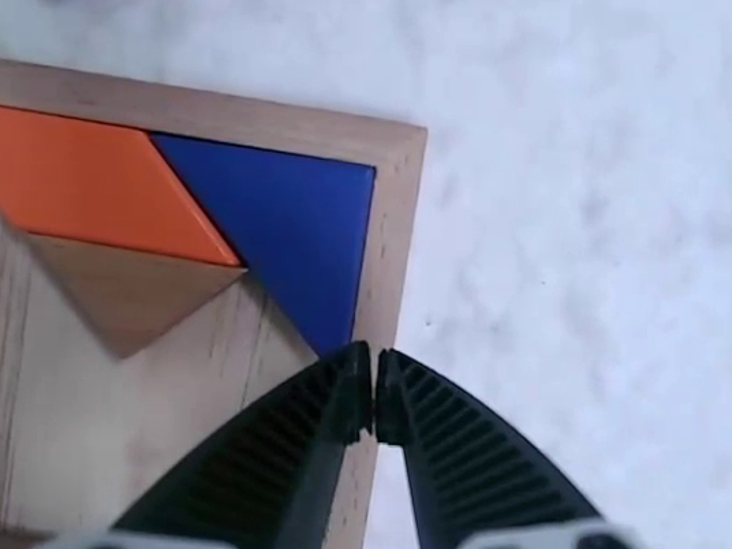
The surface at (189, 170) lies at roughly 0.14 m from the camera.
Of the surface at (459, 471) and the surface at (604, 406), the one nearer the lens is the surface at (459, 471).
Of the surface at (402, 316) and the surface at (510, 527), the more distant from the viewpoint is the surface at (402, 316).
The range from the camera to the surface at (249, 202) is 0.14 m.
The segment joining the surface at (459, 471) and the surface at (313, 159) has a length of 0.07 m.
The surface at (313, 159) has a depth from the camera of 0.14 m.
